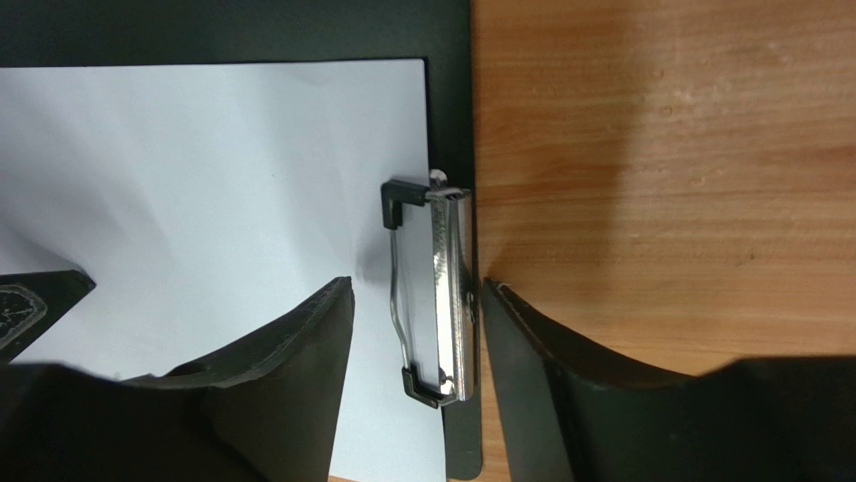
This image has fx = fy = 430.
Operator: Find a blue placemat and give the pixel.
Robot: no blue placemat visible
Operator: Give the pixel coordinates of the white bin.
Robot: no white bin in this image
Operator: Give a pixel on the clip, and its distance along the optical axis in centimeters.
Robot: (442,301), 14.5 cm
